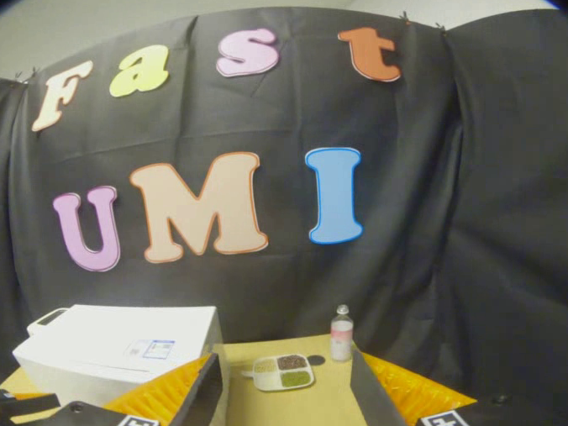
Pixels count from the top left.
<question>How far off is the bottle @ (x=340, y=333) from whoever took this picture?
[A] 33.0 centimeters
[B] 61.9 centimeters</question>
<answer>[B] 61.9 centimeters</answer>
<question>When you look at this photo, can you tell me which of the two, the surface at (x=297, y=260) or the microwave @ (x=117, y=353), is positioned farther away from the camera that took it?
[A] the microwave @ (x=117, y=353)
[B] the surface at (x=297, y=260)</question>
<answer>[B] the surface at (x=297, y=260)</answer>
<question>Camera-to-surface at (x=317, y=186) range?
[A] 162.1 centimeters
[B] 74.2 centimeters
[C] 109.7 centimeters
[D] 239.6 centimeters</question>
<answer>[B] 74.2 centimeters</answer>
